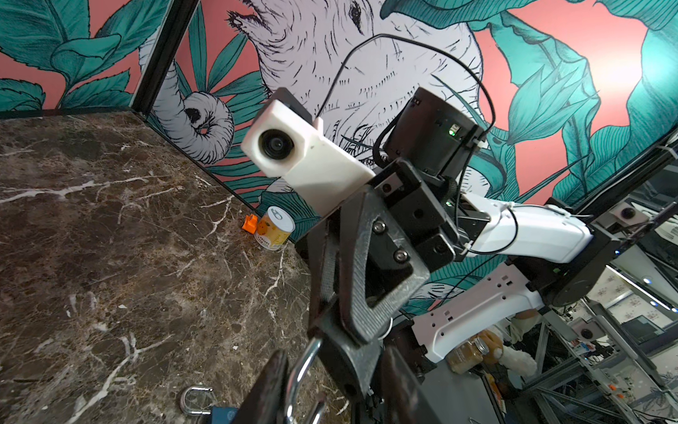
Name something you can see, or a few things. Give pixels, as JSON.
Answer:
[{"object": "key ring", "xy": [294, 385]}]

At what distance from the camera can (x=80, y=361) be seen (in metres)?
0.271

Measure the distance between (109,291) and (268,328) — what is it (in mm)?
234

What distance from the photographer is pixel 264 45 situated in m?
0.609

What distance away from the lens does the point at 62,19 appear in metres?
0.417

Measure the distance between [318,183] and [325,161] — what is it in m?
0.016

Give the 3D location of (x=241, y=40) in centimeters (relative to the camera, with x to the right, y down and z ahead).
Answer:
(-23.0, -37.5, 60.9)

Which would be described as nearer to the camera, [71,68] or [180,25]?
[71,68]

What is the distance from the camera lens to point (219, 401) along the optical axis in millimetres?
333

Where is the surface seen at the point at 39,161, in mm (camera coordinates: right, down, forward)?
(-449, -70, 381)

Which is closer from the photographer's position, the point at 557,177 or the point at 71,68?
the point at 71,68

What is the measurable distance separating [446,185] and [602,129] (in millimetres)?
642

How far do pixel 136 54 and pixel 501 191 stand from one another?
3.013 feet

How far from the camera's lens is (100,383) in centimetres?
27.0

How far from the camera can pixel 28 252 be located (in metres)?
0.302

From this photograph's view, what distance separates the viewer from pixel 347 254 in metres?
0.134

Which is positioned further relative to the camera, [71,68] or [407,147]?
[71,68]

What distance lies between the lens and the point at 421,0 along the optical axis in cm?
54.7
